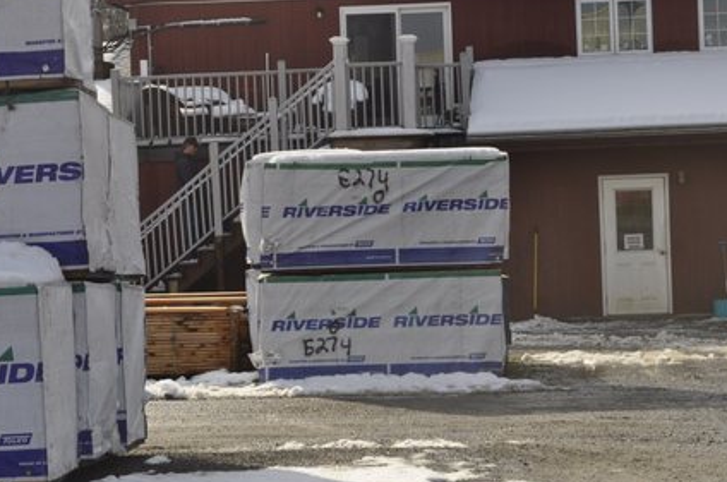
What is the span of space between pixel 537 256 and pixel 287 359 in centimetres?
932

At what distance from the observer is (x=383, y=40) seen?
2813cm

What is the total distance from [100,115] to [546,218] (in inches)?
595

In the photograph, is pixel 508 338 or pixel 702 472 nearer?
pixel 702 472

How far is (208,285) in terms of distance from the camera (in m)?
25.0

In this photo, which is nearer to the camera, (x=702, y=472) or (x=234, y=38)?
(x=702, y=472)

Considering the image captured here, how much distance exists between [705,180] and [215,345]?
405 inches

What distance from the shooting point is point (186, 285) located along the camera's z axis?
79.5 feet

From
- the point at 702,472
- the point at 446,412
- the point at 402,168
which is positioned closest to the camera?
the point at 702,472

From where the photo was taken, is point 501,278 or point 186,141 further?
point 186,141

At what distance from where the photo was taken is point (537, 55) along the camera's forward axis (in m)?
28.2

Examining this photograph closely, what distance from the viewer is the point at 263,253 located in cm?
1804

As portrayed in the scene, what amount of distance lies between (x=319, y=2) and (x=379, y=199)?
1065 cm

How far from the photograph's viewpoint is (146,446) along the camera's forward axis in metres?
13.4

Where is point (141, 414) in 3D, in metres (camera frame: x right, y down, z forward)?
(-1.60, 1.25, 12.87)

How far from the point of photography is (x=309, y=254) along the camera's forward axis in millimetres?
18029

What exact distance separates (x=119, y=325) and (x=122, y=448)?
0.86m

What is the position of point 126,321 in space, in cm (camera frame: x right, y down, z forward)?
(-167, 57, 1260)

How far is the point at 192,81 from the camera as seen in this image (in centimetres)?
2715

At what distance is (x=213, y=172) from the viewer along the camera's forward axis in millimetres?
23992

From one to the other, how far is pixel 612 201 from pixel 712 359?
7.65 m

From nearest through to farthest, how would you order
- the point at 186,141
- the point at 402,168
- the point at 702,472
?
the point at 702,472 < the point at 402,168 < the point at 186,141

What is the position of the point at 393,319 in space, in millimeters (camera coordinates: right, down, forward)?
(299, 787, 17860)
